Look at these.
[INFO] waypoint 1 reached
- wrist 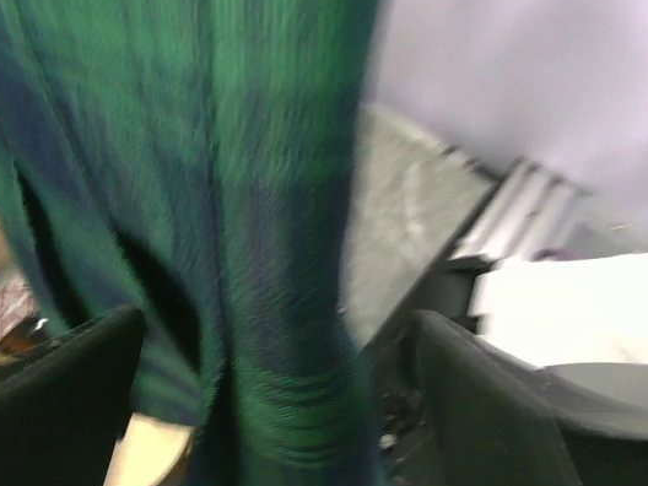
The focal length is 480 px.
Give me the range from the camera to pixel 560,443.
6.6 centimetres.
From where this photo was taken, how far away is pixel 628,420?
7.0 centimetres.
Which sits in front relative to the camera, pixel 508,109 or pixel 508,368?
Pixel 508,368.
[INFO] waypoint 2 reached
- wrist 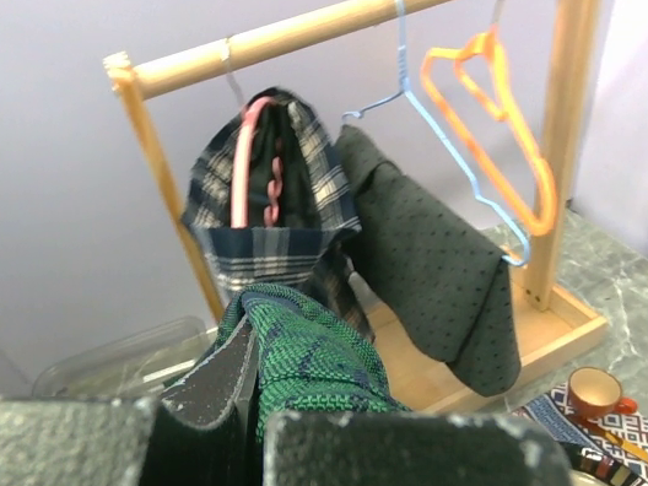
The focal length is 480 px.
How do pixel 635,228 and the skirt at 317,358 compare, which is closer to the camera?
The skirt at 317,358.
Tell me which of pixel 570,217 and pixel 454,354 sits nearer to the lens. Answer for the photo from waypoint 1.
Pixel 454,354.
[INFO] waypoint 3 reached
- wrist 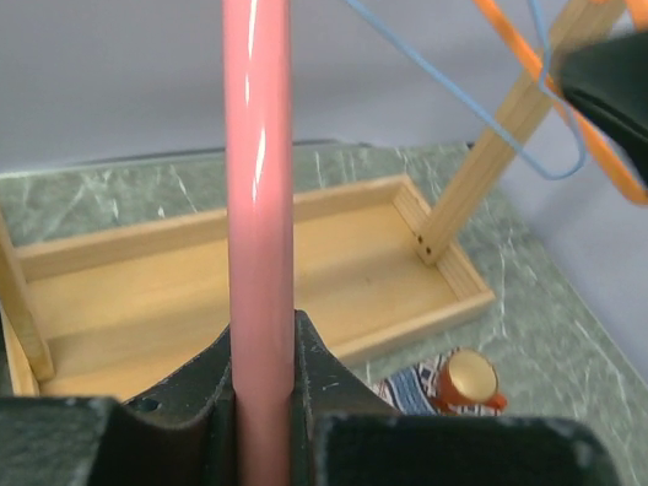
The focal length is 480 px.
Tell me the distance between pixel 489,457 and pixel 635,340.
86.9 centimetres.
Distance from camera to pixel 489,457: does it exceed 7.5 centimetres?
No.
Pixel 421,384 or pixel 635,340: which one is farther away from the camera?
Pixel 635,340.
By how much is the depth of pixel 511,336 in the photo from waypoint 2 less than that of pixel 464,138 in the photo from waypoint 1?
10.4 centimetres.
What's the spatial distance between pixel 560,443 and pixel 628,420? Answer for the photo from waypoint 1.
1.2 centimetres.
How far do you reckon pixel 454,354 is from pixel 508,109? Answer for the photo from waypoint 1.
51.4 centimetres.
